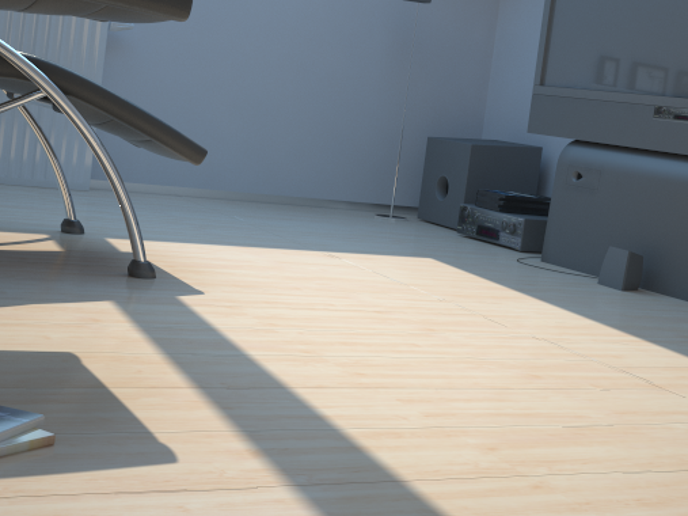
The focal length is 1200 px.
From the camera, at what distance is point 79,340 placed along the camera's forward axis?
239 centimetres

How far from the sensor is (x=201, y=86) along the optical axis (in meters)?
5.50

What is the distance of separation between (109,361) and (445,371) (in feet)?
2.29

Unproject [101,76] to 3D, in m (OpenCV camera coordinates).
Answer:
(-1.04, -0.78, 5.17)

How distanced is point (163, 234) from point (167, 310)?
4.46 feet

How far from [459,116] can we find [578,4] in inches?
59.7

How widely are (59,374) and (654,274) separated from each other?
265 cm

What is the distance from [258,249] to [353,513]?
2.51 meters

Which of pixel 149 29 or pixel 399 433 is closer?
pixel 399 433

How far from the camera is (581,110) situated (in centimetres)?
463

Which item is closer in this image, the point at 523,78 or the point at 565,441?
the point at 565,441

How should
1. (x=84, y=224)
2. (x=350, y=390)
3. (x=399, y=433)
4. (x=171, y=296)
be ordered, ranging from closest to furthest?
(x=399, y=433) < (x=350, y=390) < (x=171, y=296) < (x=84, y=224)

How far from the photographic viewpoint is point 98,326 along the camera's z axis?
2534mm

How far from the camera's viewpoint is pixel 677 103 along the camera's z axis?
4.21 meters

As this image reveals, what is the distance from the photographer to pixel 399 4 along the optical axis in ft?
19.3

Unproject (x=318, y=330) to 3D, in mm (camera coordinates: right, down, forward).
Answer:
(-58, 165, 2782)

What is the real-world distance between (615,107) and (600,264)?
590 millimetres

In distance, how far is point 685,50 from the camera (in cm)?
420

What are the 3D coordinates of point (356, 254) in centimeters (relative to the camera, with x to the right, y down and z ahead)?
(4, -1, 423)

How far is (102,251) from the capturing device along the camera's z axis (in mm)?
3561

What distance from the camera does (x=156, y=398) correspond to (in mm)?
2032

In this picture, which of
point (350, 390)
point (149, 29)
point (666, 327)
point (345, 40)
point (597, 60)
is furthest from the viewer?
point (345, 40)

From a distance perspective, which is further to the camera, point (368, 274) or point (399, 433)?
point (368, 274)
